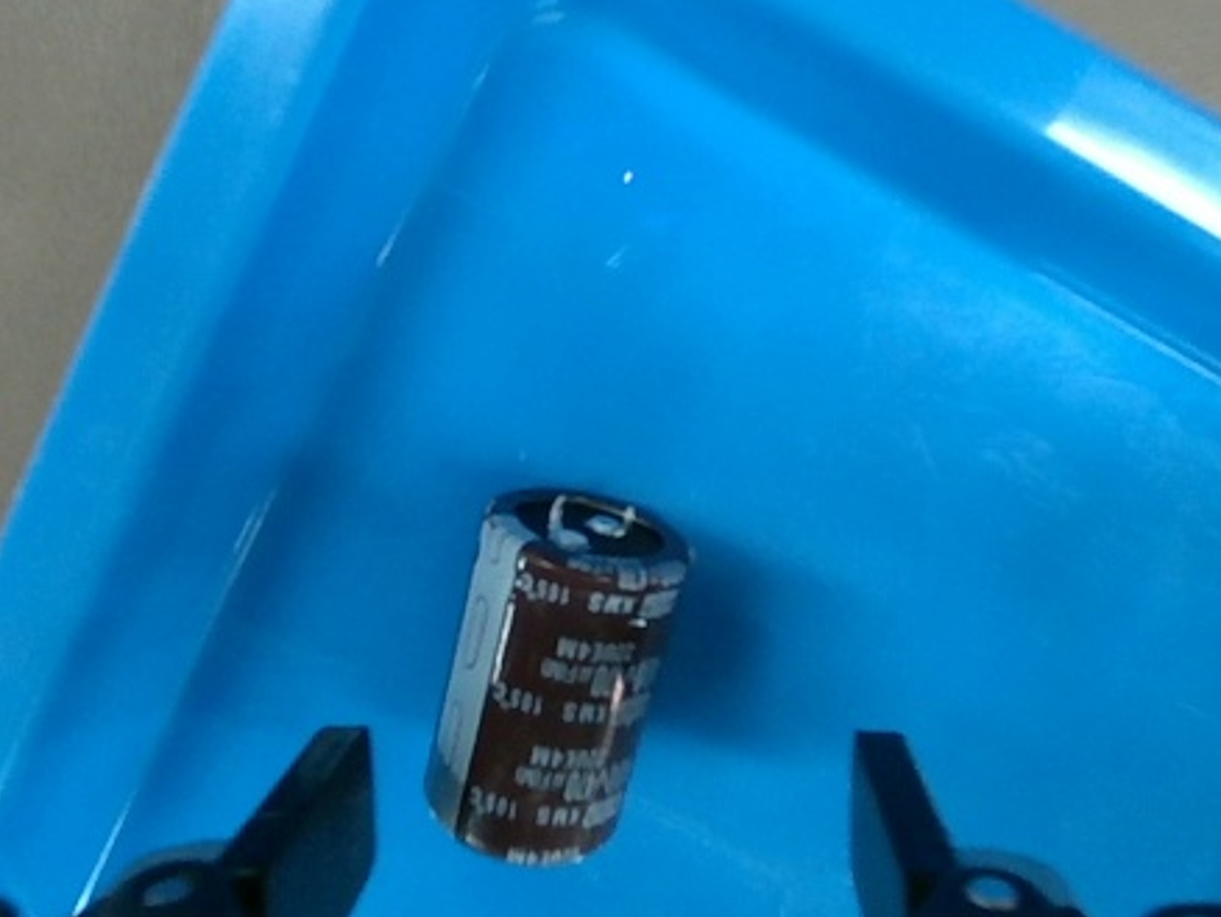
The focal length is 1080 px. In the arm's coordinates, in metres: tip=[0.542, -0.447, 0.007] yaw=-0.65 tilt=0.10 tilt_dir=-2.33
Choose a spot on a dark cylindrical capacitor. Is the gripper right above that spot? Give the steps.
Dark cylindrical capacitor: at (561, 675)
Going straight down, the gripper lands at: (610, 810)
Gap right in the picture ≈ -0.005 m
Gap up in the picture ≈ 0.030 m
Picture right, in the arm's axes = (cos(yaw), sin(yaw)) = (cos(-0.65), sin(-0.65)) = (0.796, -0.605)
Picture up, in the arm's axes = (-sin(yaw), cos(yaw)) = (0.605, 0.796)
Move = gap right · picture right + gap up · picture up = -0.005 · (0.796, -0.605) + 0.030 · (0.605, 0.796) = (0.014, 0.027) m
Target = tip + move = (0.542, -0.447) + (0.014, 0.027) = (0.556, -0.420) m
Length of the move = √(0.014² + 0.027²) = 0.030 m
Lined up (within 0.02 m)? 0.030 ≥ 0.02, so no
